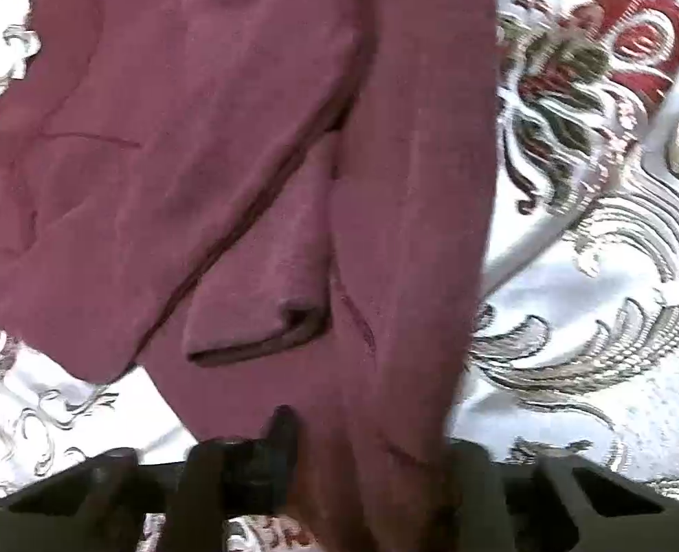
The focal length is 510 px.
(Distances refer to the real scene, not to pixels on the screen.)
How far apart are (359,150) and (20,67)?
38.1cm

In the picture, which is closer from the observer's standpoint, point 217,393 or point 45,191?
point 217,393

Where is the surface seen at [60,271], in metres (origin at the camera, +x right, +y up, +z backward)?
(-0.185, 0.004, -0.308)

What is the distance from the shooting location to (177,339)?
0.25 m

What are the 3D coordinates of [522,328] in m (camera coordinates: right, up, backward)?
(0.060, -0.017, -0.161)

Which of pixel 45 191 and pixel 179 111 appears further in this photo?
pixel 45 191

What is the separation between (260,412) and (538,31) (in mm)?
181

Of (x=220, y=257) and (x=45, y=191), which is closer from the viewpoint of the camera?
(x=220, y=257)

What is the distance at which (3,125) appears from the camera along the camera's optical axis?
37.0 centimetres

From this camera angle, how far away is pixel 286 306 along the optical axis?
19.3cm

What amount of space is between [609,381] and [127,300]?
24.1 centimetres

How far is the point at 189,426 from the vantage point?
237 millimetres

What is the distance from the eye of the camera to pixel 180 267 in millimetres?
244

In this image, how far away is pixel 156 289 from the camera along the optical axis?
0.843ft

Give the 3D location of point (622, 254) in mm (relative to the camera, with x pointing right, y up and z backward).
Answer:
(88, 7, -144)

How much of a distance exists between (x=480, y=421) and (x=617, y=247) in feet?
0.23

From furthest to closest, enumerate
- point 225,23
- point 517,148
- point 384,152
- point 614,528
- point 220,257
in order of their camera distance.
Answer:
point 225,23
point 220,257
point 384,152
point 517,148
point 614,528

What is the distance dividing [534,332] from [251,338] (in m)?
0.11

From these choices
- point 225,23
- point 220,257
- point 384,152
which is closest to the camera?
point 384,152

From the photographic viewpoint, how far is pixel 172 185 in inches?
10.20

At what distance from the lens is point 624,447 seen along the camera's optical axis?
13.1 cm

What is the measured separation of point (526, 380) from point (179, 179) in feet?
0.62

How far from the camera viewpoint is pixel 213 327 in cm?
21.7
